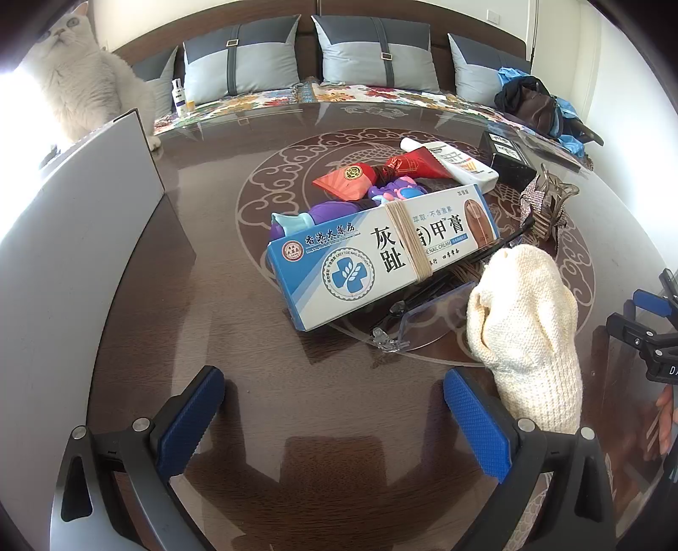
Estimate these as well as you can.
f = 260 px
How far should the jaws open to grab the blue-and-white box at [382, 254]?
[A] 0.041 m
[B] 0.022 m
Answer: A
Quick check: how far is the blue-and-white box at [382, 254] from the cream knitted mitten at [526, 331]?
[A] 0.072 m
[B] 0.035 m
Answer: A
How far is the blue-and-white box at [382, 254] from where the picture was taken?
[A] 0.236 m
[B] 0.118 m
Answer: B
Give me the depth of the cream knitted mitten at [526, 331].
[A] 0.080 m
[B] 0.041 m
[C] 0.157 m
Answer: A
